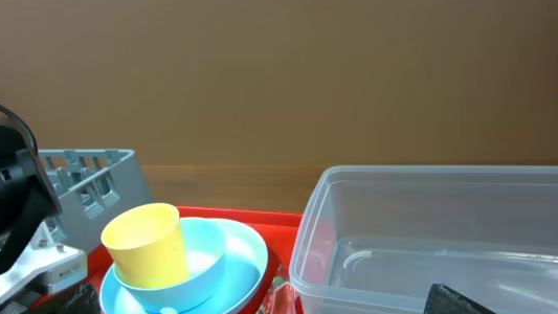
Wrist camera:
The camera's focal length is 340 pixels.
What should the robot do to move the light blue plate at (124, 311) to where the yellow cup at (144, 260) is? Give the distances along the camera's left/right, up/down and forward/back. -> Right by 3.3 cm / up by 6.0 cm / back by 3.4 cm
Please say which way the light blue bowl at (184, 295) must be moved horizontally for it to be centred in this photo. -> Right
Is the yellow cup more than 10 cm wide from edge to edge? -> Nope
